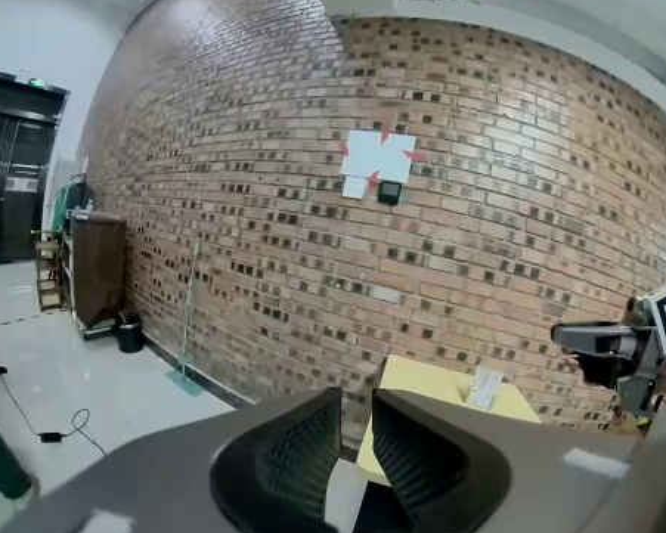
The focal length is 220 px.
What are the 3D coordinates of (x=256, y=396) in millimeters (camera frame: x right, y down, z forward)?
(-483, 784, 1201)

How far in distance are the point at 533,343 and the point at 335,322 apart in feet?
2.940

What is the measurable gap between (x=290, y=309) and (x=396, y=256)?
57.0 centimetres

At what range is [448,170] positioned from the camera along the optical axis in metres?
0.807

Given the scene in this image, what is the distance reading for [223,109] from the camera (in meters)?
1.194

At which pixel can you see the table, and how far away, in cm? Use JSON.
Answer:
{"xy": [417, 378], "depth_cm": 73.5}

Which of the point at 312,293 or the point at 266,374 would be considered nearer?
the point at 312,293

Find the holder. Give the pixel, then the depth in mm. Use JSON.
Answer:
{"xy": [486, 387], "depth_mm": 581}

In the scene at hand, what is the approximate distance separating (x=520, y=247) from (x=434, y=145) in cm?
54.6

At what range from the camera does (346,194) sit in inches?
37.64

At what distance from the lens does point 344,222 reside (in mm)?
965

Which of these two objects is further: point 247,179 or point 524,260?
point 247,179

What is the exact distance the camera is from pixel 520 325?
72.2cm

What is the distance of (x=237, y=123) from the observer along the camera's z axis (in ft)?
3.795

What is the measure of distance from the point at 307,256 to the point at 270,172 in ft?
1.565

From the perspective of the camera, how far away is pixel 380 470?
34.0 centimetres

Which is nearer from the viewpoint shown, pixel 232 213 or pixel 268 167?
pixel 268 167

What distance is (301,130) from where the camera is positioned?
40.07 inches

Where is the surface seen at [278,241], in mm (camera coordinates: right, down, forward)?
(-268, -125, 1085)
